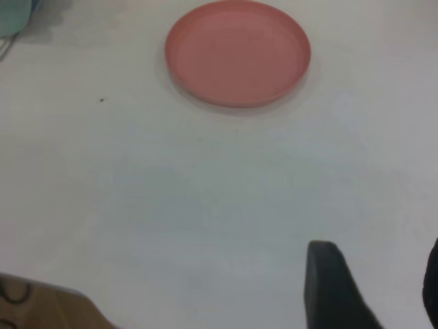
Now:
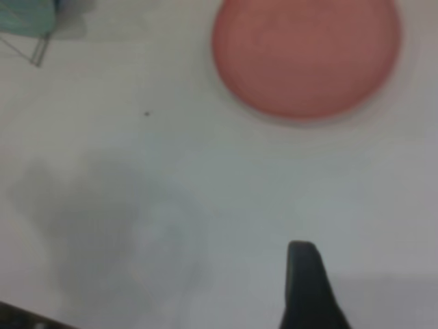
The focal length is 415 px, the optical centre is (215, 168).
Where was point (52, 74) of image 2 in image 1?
[14, 67]
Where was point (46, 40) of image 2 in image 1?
[11, 42]
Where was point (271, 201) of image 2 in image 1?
[212, 167]
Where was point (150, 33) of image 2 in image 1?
[111, 44]
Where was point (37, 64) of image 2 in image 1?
[0, 60]
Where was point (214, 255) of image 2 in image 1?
[161, 210]
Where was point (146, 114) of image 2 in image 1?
[103, 101]
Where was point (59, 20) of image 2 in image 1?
[27, 28]
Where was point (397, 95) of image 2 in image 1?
[308, 98]
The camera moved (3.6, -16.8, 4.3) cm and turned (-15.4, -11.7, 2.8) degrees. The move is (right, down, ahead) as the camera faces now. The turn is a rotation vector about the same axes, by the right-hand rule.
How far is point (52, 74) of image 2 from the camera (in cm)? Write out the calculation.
In image 1: (14, 67)
Lens distortion: small
Corrected for the turn = (14, 67) rotated by (15.4, 11.7, -2.8) degrees = (89, -41)
Parallax in y = -41 - 74 = -115 px
Pixels from centre = -41 - 168 = -209 px
Depth = (focal length * move down - pixels from centre * move ahead) / parallax = (415 * (-16.8) - (-209) * 4.3) / (-115) = (-6972 - (-898.7)) / (-115) = -6073.3 / (-115) = 52.8 cm
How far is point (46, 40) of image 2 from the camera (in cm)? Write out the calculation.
In image 1: (11, 42)
Lens distortion: small
Corrected for the turn = (11, 42) rotated by (15.4, 11.7, -2.8) degrees = (82, -68)
Parallax in y = -68 - 40 = -108 px
Pixels from centre = -68 - 168 = -236 px
Depth = (focal length * move down - pixels from centre * move ahead) / parallax = (415 * (-16.8) - (-236) * 4.3) / (-108) = (-6972 - (-1014.8)) / (-108) = -5957.2 / (-108) = 55.2 cm
